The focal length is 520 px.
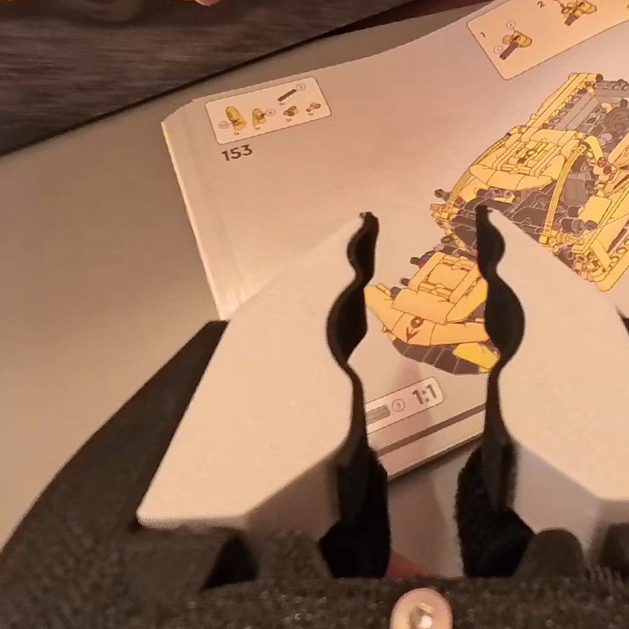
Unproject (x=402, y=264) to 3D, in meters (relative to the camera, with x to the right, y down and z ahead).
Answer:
(0.038, -0.021, 0.208)

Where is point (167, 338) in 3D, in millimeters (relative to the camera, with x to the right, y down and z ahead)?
(-51, 7, 216)

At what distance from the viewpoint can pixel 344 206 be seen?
8.82 inches

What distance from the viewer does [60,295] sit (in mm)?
230

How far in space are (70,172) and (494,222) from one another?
0.205 m

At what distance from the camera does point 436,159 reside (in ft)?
0.739

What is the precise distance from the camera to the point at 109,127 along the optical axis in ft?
0.859

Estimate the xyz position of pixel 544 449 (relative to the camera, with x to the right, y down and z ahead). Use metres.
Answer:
(0.032, 0.018, 0.067)

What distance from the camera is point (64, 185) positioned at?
0.826ft

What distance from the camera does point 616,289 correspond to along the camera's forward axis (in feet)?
0.608

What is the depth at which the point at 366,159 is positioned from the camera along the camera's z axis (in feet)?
0.759

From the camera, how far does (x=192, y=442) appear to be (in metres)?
0.079

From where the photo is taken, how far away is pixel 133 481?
0.249 feet
